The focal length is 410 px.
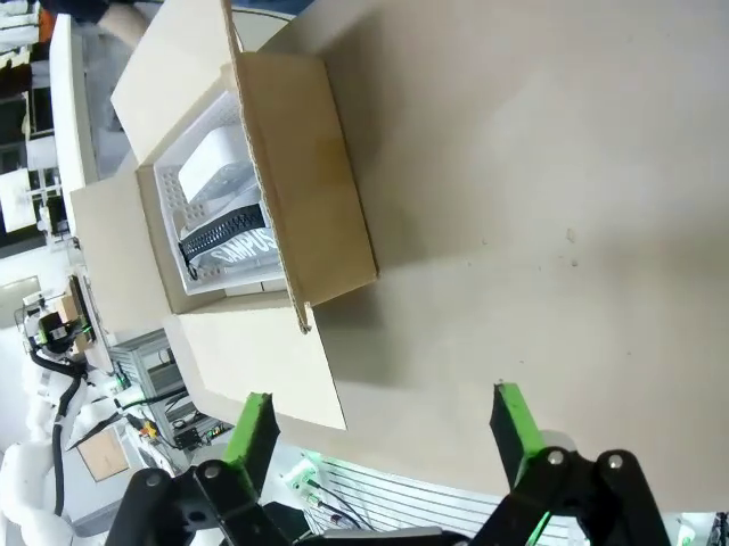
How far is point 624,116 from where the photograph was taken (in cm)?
23.8

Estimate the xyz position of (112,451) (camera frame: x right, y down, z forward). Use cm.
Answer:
(-177.8, 119.1, 236.0)

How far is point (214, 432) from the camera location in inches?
88.43

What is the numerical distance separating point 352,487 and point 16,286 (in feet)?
18.074

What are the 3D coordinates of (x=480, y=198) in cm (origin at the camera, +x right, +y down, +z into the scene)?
(9.8, -7.1, 33.8)

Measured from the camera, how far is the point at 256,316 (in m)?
0.437

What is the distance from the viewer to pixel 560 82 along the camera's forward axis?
26.1 centimetres

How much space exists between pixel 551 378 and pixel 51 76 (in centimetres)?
254.7

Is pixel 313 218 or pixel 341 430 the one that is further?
pixel 341 430

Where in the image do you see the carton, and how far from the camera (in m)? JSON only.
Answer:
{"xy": [309, 171], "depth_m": 0.376}

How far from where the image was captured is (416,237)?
0.394m

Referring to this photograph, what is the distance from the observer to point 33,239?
413.2cm

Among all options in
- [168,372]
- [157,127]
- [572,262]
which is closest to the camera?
[572,262]

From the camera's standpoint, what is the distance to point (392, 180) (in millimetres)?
393

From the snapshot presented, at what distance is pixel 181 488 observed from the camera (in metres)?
0.094

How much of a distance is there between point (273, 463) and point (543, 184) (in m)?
0.844

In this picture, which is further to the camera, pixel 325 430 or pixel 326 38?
pixel 325 430

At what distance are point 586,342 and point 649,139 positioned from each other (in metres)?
0.171
